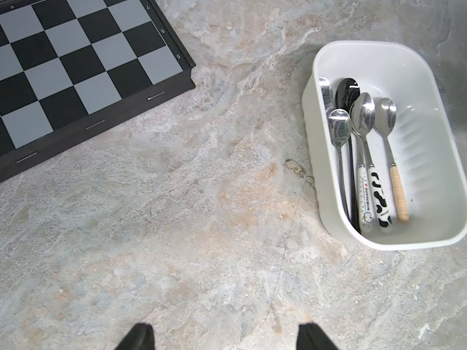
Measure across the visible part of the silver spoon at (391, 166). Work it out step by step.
Real span ≈ 15.2 cm
Opposite edges: (383, 98), (396, 209)
Apparent span = sqrt((396 - 383)^2 + (209 - 98)^2) = 112 px
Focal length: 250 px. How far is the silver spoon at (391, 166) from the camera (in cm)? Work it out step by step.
Distance from the camera = focal length * real span / apparent span = 250 * 15.2 / 112 = 33.9 cm
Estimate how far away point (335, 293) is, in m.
0.304
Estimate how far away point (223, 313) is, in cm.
28.6
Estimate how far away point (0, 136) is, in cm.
26.5
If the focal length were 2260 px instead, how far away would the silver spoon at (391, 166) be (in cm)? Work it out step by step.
Distance from the camera = focal length * real span / apparent span = 2260 * 15.2 / 112 = 306.7 cm
